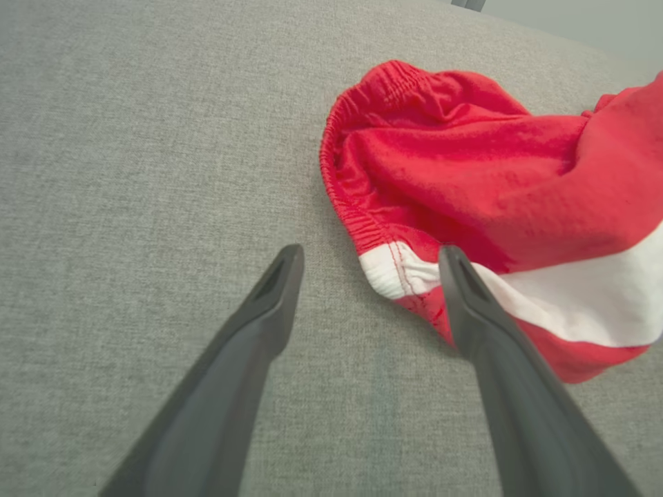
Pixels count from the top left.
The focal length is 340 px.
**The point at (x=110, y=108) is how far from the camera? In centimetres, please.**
17.8 cm

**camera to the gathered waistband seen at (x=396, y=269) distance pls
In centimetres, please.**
13.6 cm

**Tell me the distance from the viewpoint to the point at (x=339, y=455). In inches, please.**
5.1 in

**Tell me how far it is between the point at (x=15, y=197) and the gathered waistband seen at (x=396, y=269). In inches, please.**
6.5 in

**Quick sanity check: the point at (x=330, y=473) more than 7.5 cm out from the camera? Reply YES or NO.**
YES

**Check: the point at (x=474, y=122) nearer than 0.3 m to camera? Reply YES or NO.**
YES

